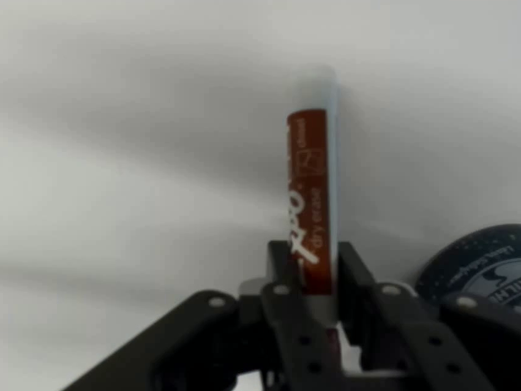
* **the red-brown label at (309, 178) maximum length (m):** 0.06
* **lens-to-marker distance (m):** 0.15
